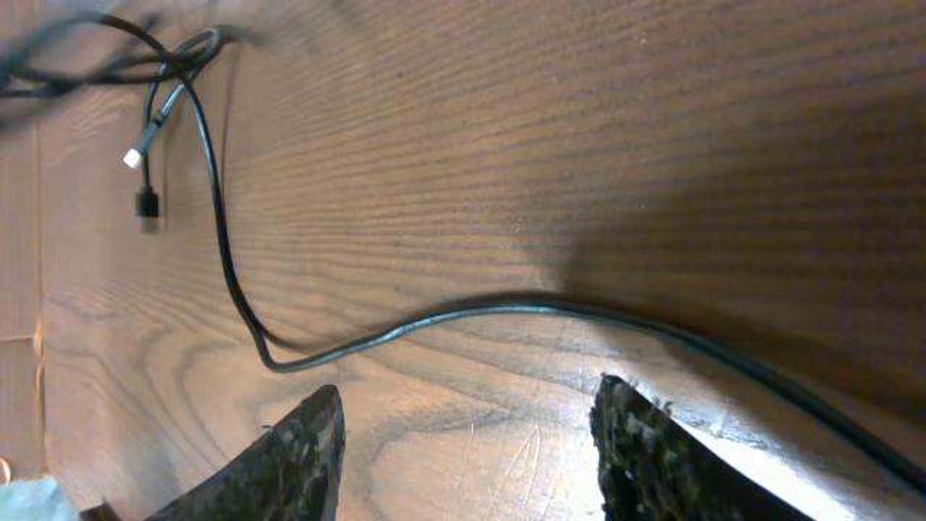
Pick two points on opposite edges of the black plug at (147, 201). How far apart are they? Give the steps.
Physical size ≈ 3.8 cm
Edges: (147, 185), (147, 232)
Size in pixels = 232 − 185 = 47 px
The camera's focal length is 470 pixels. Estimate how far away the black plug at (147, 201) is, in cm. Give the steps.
Distance from the camera = focal length × physical size ÷ size in pixels = 470 × 3.8 ÷ 47 = 38.0 cm
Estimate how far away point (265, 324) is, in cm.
24.6
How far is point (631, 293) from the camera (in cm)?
11.9
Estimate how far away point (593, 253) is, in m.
0.125
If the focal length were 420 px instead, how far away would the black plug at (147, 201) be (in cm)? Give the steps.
Distance from the camera = focal length × physical size ÷ size in pixels = 420 × 3.8 ÷ 47 = 34.0 cm
